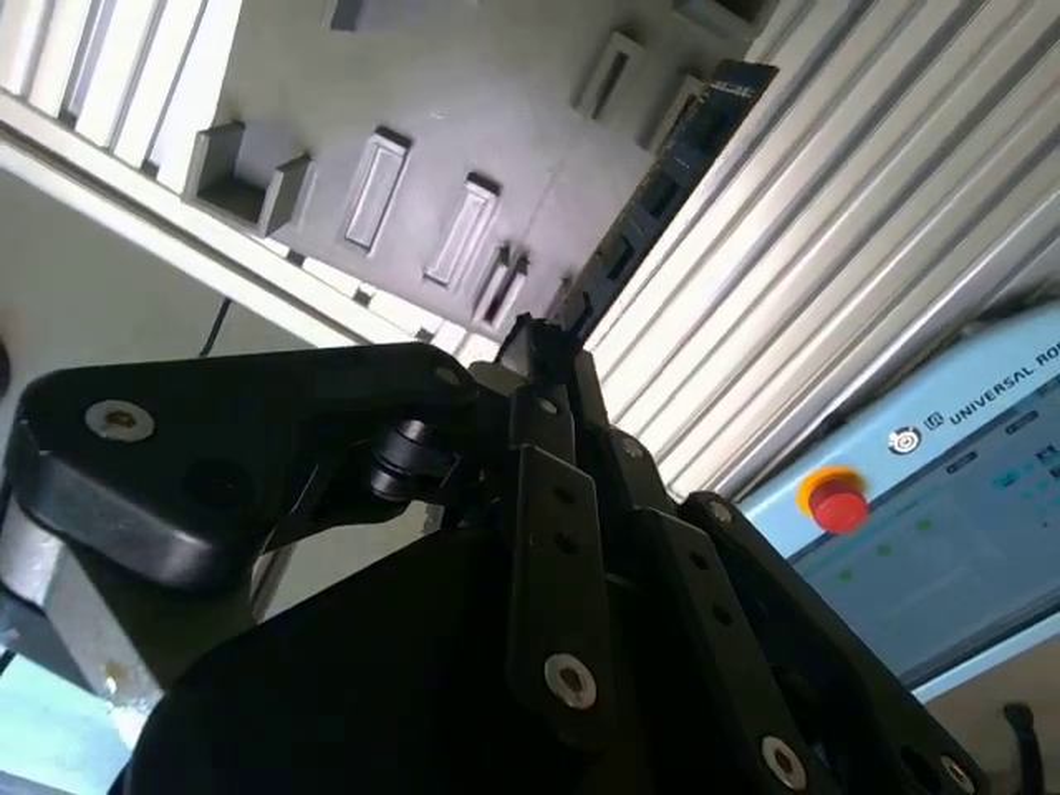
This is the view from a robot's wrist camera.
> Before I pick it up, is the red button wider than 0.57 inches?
yes
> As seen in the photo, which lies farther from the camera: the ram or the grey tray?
the grey tray
